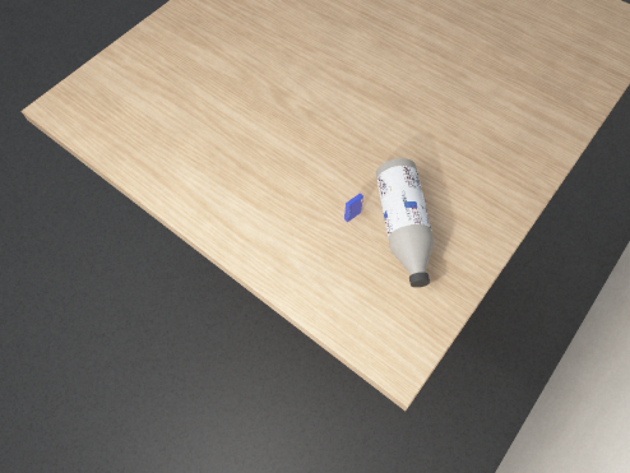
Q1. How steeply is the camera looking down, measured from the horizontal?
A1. 62 deg

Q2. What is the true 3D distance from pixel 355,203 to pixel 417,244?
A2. 12.4cm

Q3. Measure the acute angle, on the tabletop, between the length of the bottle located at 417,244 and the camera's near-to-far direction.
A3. 6 deg

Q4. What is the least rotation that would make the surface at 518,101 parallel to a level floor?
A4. 0 deg

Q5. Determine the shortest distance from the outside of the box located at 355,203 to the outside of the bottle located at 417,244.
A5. 3.2cm

